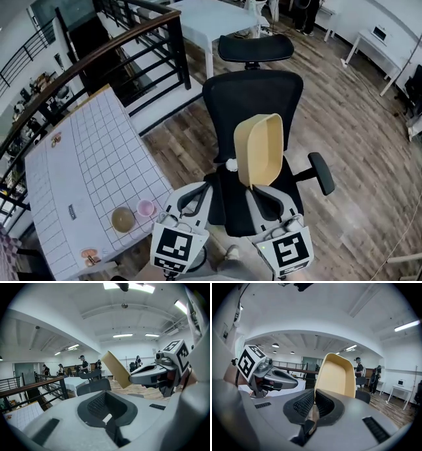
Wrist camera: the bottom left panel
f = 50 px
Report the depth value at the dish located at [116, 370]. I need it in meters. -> 0.165 meters.
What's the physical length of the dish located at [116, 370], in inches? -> 5.5 inches.
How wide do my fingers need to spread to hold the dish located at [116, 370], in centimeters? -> 4.6 centimeters.
